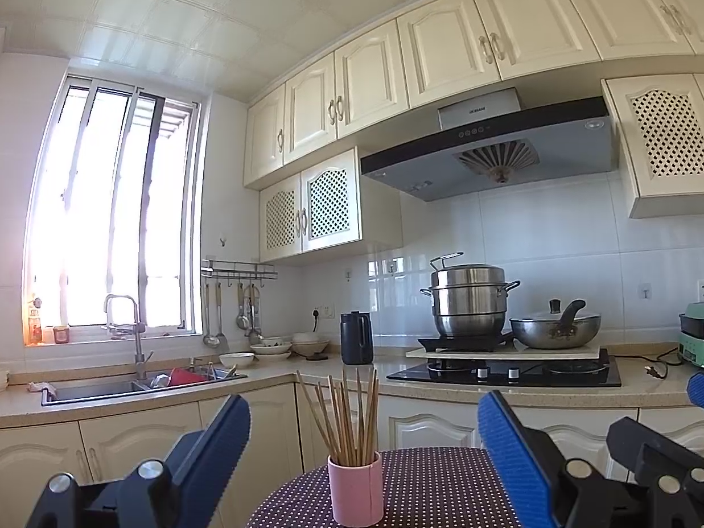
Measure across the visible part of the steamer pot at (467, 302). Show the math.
Actual span ≈ 30.8 cm
Edges: (424, 288), (505, 313)
Span in the image = √((505 − 424)² + (313 − 288)²) = 85 px
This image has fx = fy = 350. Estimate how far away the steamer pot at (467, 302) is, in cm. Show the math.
Distance from the camera = focal length × actual span / span in the image = 350 × 30.8 / 85 = 126.8 cm
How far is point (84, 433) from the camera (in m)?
0.726
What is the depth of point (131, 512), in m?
0.059
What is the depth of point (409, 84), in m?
1.170
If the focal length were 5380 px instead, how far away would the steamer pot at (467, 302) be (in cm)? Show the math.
Distance from the camera = focal length × actual span / span in the image = 5380 × 30.8 / 85 = 1949.5 cm
